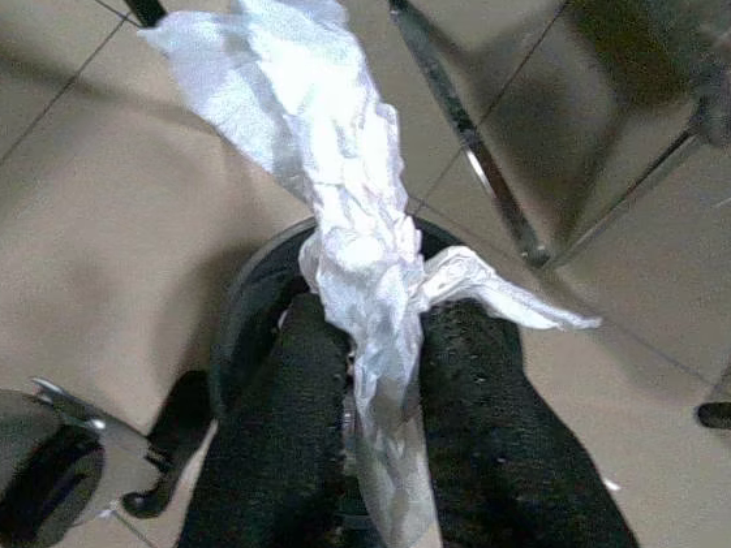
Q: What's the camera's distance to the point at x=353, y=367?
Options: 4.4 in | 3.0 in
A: 3.0 in
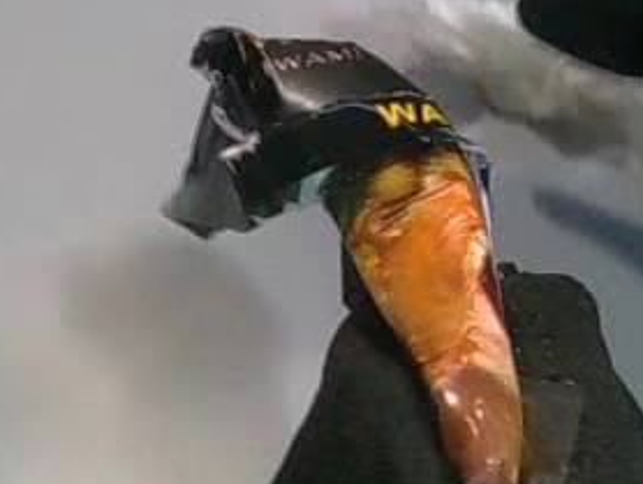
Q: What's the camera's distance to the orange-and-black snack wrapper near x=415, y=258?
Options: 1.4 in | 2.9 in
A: 2.9 in
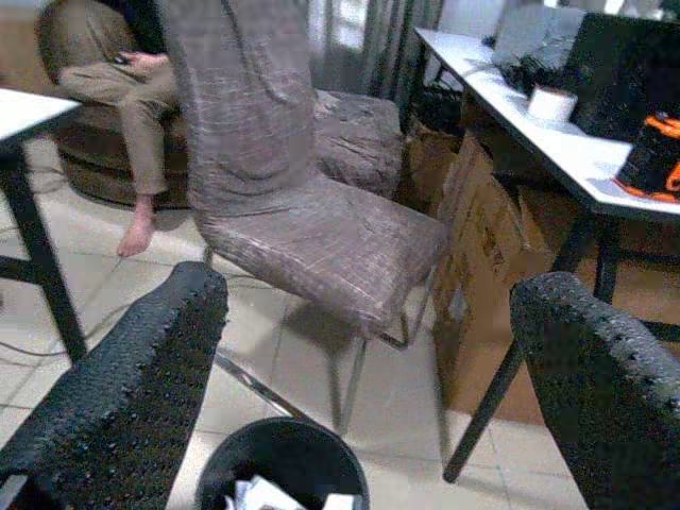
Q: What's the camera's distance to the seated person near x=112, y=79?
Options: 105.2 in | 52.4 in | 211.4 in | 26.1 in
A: 52.4 in
